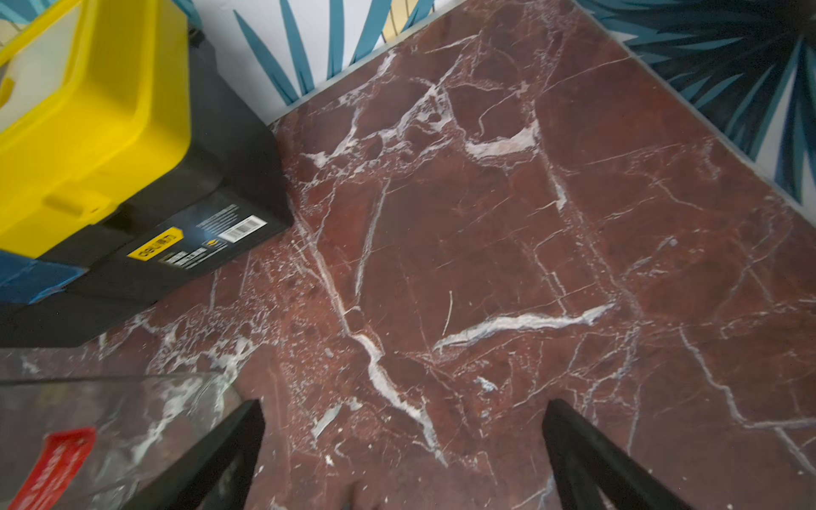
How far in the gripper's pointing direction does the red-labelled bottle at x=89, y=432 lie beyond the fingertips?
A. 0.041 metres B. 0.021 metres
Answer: A
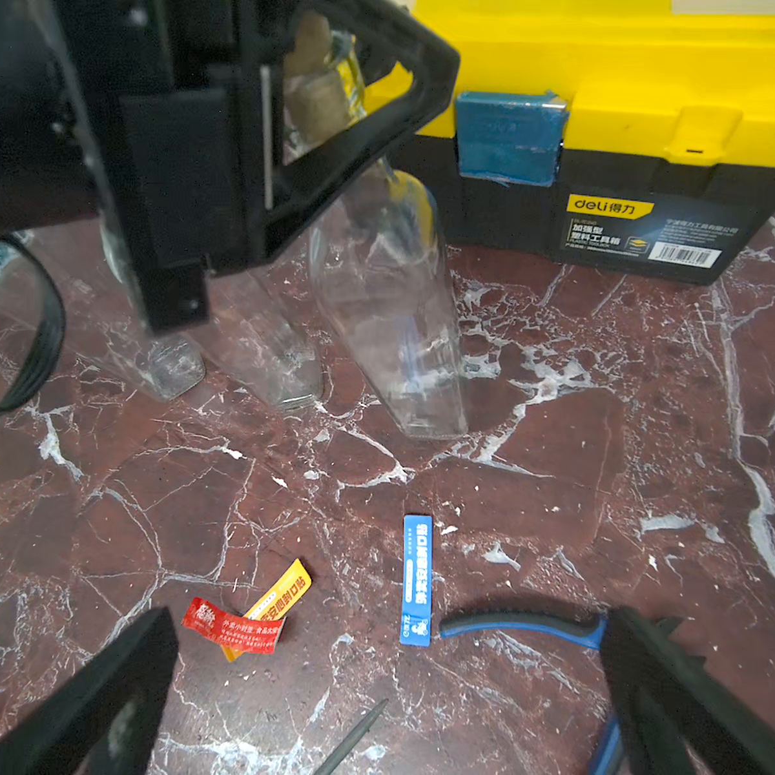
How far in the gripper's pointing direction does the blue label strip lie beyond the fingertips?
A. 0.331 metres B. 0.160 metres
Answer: B
